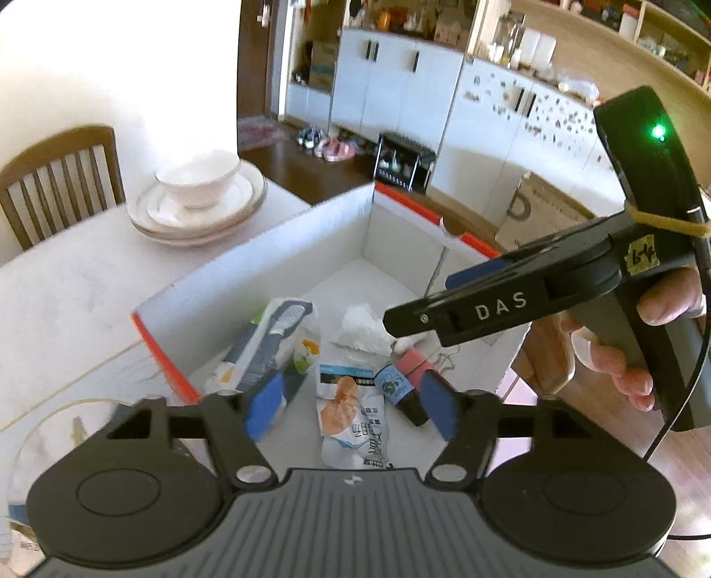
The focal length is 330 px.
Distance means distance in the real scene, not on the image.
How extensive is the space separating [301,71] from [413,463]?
3.06m

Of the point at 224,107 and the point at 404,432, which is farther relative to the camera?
the point at 224,107

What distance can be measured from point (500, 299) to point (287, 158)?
8.050 feet

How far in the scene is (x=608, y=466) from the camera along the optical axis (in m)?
0.05

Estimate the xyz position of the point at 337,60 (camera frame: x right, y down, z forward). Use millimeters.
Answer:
(-116, -1769, 2050)

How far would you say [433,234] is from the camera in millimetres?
338

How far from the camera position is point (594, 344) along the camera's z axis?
5.90 inches

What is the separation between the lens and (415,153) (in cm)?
185.7

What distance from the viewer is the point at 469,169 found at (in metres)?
1.79

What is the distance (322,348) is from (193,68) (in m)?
1.11

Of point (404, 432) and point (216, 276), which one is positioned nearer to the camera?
point (216, 276)

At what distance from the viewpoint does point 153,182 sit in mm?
416

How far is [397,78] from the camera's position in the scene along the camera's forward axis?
181.3 centimetres

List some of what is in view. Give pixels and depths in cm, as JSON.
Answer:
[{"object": "snack packet", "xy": [353, 414], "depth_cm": 26.5}, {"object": "little dark bottle", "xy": [400, 394], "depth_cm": 28.1}]

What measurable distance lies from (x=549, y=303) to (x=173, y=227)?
395 mm

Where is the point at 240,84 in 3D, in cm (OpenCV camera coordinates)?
(-100.1, -188.9, 242.2)

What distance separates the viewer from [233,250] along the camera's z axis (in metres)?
0.25

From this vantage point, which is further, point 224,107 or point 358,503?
point 224,107
